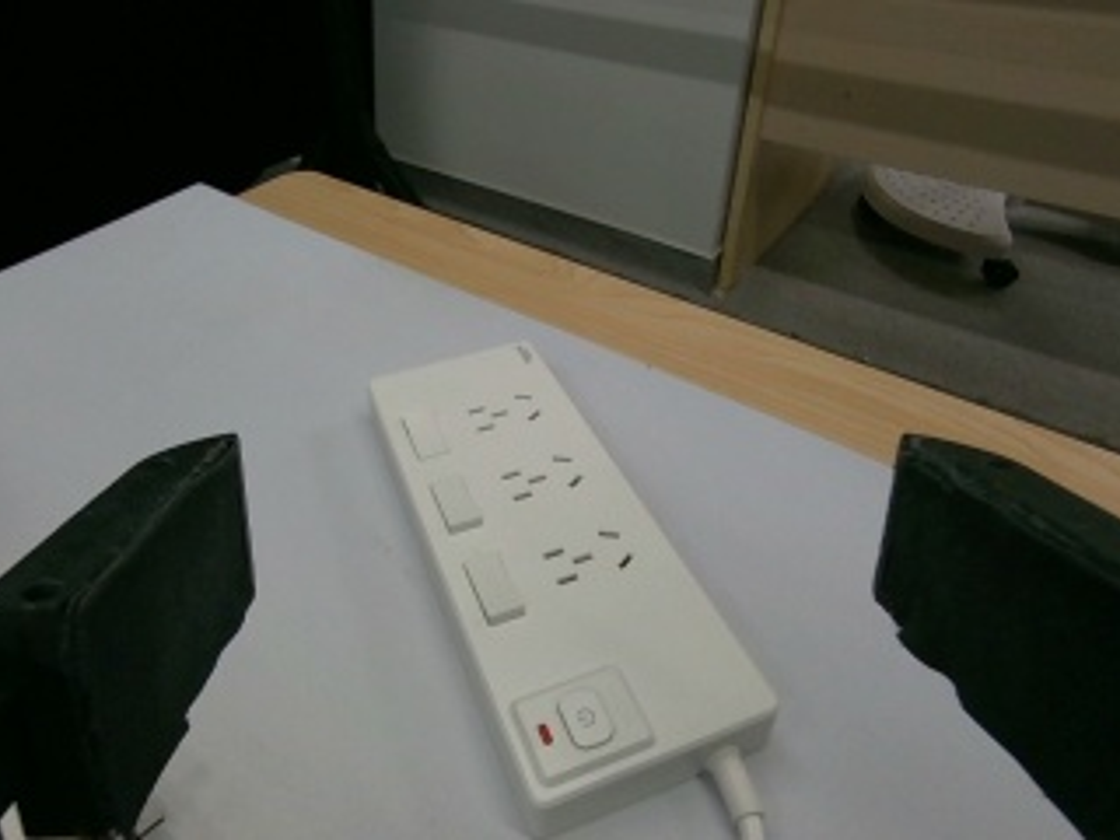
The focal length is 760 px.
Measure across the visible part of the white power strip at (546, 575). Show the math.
True size: about 8.6 cm
Endpoints: (448, 612), (661, 532)
Size in pixels = sqrt((661 - 448)^2 + (612 - 532)^2) = 228 px
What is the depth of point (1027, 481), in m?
0.081
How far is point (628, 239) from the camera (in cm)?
164.0
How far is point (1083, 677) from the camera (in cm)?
6.9
